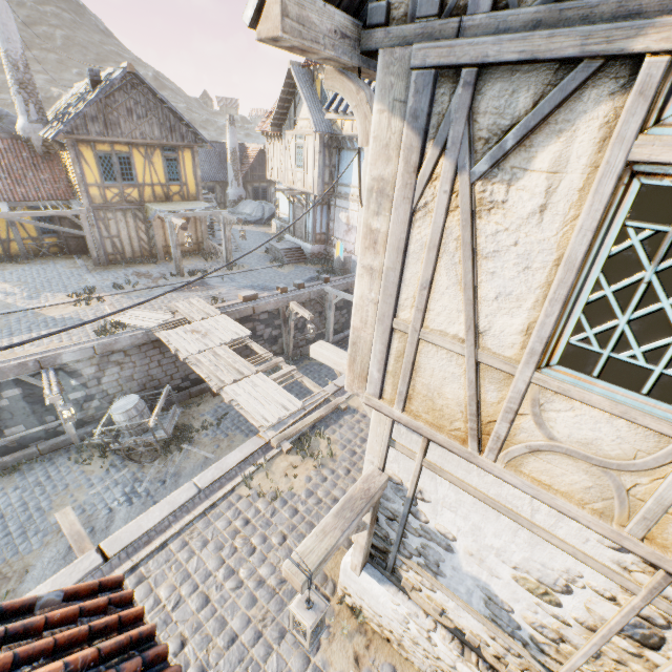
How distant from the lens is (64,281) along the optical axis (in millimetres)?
15766

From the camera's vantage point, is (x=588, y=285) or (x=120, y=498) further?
(x=120, y=498)

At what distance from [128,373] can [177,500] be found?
7.68 m

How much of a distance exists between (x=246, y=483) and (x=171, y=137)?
18140mm

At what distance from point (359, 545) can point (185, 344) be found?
353 inches

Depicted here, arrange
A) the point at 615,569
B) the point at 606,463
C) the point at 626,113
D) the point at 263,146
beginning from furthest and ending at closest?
1. the point at 263,146
2. the point at 615,569
3. the point at 606,463
4. the point at 626,113

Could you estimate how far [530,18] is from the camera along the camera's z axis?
6.14ft

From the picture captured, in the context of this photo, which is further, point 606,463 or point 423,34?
point 606,463

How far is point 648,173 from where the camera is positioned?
1752 mm

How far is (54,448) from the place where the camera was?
11.4 metres

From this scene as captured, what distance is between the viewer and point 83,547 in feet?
20.1

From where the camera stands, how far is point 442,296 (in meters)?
2.70

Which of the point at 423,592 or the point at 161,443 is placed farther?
the point at 161,443

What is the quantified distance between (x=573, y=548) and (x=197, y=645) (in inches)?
205

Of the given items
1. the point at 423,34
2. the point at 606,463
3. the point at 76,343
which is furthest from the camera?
the point at 76,343

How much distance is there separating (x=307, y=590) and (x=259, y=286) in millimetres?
14977

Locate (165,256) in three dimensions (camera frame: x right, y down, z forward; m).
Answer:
(-10.05, -4.67, 19.80)

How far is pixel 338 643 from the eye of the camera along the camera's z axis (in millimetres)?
4977

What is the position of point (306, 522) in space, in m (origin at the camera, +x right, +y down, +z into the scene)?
(-0.58, 3.63, 6.54)

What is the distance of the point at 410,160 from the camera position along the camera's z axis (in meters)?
2.45

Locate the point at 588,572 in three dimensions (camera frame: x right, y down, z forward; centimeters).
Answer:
(221, 207, 294)

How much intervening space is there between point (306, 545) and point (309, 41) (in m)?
4.07

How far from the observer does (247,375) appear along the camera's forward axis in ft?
33.0
